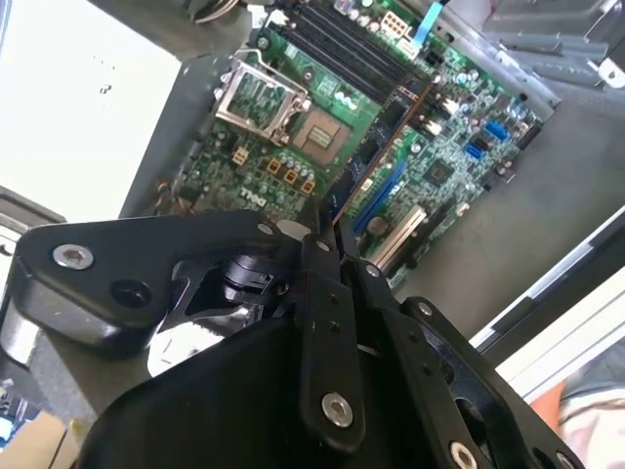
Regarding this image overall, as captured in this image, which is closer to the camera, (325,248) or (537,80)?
(325,248)

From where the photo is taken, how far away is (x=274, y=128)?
13.28 inches

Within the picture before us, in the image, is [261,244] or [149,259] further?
[261,244]

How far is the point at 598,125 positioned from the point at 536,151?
51mm

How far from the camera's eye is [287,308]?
0.322ft

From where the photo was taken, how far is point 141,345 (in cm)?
6.9

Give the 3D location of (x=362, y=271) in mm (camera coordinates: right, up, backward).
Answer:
(16, -12, -122)

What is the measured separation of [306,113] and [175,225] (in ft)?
0.867

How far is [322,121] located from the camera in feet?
1.103

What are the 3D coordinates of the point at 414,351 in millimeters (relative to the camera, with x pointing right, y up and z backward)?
(23, -26, -85)

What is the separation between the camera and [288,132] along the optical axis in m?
0.343

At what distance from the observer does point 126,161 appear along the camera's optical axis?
211 millimetres

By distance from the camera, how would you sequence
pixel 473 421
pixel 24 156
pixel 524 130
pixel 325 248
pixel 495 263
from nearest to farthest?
pixel 473 421 < pixel 325 248 < pixel 24 156 < pixel 495 263 < pixel 524 130

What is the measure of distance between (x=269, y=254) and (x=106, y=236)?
4.2 centimetres

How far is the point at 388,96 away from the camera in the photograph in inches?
12.69

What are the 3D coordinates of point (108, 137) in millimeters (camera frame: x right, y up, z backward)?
(-108, 52, -205)

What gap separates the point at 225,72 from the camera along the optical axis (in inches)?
11.81

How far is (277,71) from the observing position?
1.010 feet

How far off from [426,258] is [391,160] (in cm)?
11.4

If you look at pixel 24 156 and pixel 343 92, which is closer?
pixel 24 156

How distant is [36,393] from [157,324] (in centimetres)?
3.0

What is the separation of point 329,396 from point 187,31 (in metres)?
0.259

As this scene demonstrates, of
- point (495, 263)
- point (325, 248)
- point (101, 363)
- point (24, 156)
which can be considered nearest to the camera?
point (101, 363)
